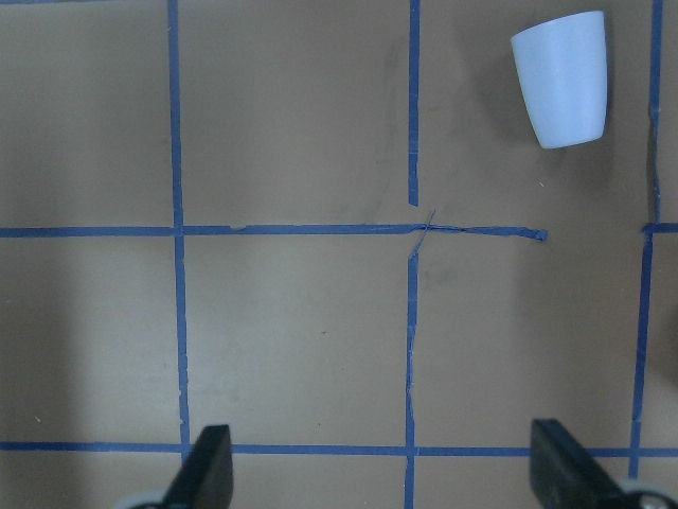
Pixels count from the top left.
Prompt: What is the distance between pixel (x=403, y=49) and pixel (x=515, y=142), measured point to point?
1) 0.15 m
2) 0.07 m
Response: 1

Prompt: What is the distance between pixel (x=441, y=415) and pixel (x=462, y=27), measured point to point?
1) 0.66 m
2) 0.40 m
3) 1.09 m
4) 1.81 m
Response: 2

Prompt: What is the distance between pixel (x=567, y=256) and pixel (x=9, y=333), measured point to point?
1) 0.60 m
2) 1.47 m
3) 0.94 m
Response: 1

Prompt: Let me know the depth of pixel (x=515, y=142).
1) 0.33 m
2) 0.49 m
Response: 2

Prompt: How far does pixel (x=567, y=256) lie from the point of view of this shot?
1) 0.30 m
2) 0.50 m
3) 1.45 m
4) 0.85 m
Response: 2

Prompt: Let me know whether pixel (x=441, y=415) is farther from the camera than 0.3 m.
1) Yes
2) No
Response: 1

